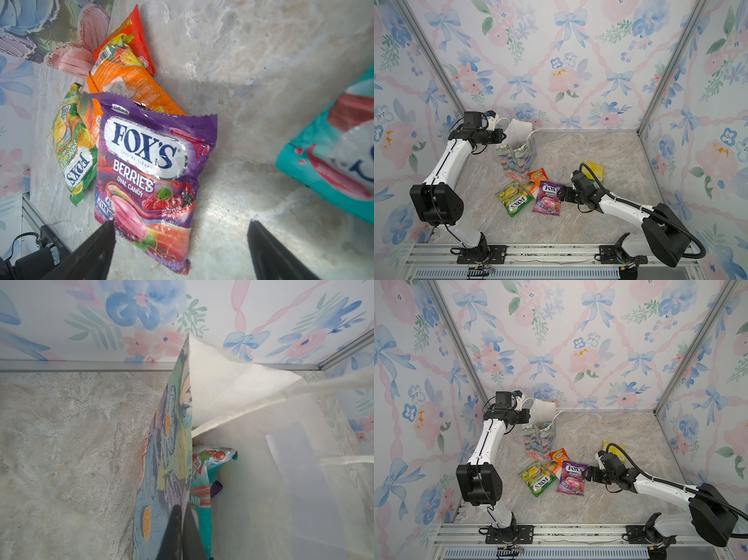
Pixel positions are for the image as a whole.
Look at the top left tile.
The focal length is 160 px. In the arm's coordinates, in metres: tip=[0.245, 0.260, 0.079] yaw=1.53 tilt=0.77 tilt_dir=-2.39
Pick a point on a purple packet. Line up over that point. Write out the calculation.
Purple packet: pixel (148, 169)
Where the gripper would land: (220, 199)
Error right in the picture ≈ -0.045 m
Error up in the picture ≈ 0.029 m
Picture right, in the arm's axes = (cos(yaw), sin(yaw)) = (cos(1.53), sin(1.53)) = (0.041, 0.999)
Picture up, in the arm's axes = (-sin(yaw), cos(yaw)) = (-0.999, 0.041)
Move = error right × picture right + error up × picture up = -0.045 × (0.041, 0.999) + 0.029 × (-0.999, 0.041) = (-0.031, -0.044) m
New position = tip + move = (0.245, 0.260) + (-0.031, -0.044) = (0.214, 0.216) m
Distance to move = √((-0.031)² + (-0.044)²) = 0.054 m
Already lined up (within 0.02 m)? 0.054 ≥ 0.02, so no
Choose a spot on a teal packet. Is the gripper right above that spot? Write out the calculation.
Teal packet: pixel (358, 158)
Where the gripper would land: (220, 199)
Error right in the picture ≈ 0.083 m
Error up in the picture ≈ 0.040 m
Picture right, in the arm's axes = (cos(yaw), sin(yaw)) = (cos(1.53), sin(1.53)) = (0.041, 0.999)
Picture up, in the arm's axes = (-sin(yaw), cos(yaw)) = (-0.999, 0.041)
Move = error right × picture right + error up × picture up = 0.083 × (0.041, 0.999) + 0.040 × (-0.999, 0.041) = (-0.037, 0.085) m
New position = tip + move = (0.245, 0.260) + (-0.037, 0.085) = (0.208, 0.345) m
Distance to move = √((-0.037)² + 0.085²) = 0.093 m
Lined up (within 0.02 m)? 0.093 ≥ 0.02, so no
